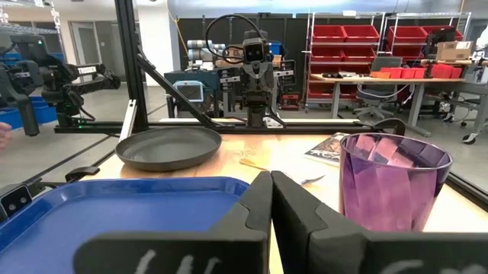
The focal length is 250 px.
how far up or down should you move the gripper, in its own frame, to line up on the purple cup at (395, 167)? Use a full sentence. The up/down offset of the purple cup at (395, 167) from the tool axis, in the gripper's frame, is 30 millimeters down.
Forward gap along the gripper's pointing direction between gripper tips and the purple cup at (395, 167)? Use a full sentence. The approach depth from the fingertips to the purple cup at (395, 167) is about 71 millimeters.
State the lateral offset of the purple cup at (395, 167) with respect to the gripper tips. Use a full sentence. Laterally, the purple cup at (395, 167) lies away from the gripper tips by 103 millimeters to the right.
